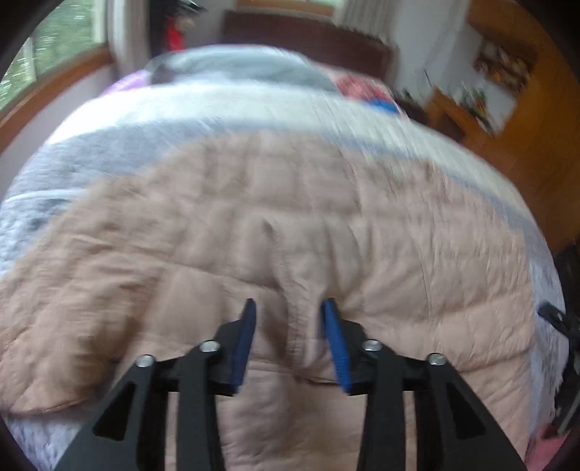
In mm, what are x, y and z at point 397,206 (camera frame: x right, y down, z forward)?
(119, -44, 222)

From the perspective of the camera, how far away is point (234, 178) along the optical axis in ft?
0.631

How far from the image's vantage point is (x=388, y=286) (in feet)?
0.553

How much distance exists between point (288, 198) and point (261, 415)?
0.168 metres

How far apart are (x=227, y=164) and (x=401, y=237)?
18.2 cm

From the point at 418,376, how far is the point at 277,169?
0.650ft

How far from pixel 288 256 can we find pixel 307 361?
0.248 feet

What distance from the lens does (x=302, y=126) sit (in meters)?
0.296

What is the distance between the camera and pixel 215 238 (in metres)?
0.159

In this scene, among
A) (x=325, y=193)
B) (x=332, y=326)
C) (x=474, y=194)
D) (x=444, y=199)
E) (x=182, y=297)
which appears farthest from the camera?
(x=474, y=194)

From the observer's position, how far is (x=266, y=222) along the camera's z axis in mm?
176

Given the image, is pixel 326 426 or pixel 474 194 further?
pixel 474 194

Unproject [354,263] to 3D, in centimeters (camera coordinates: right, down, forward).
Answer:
(5.2, 1.4, 17.4)

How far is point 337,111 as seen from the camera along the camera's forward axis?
0.353m

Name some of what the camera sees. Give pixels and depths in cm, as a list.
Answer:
- jacket [253, 225]: 17.2 cm

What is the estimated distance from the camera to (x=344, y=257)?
175 mm

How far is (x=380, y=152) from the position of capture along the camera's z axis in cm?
29.4

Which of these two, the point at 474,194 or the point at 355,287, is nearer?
the point at 355,287
